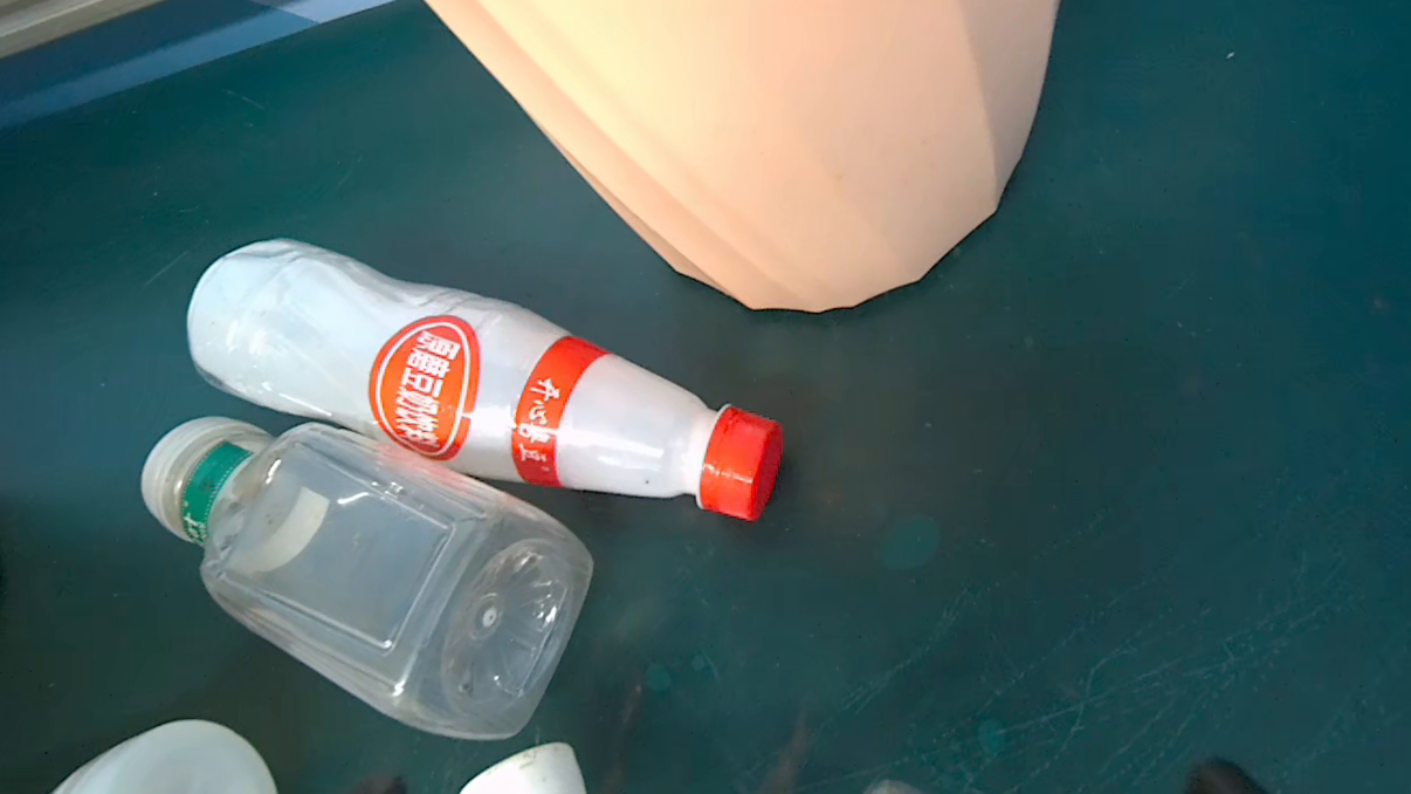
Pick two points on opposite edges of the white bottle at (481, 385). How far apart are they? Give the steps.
Real size ≈ 20.4 cm
Endpoints: (195, 291), (773, 482)
Size in the image = √((773 − 195)² + (482 − 291)²) = 609 px
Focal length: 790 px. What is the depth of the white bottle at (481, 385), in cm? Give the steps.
Distance = focal length × real size / size in the image = 790 × 20.4 / 609 = 26.5 cm
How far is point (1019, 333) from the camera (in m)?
0.259
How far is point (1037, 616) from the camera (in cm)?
22.2
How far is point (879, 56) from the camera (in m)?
0.169
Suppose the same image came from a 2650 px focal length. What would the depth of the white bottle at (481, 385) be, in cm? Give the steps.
Distance = focal length × real size / size in the image = 2650 × 20.4 / 609 = 88.8 cm
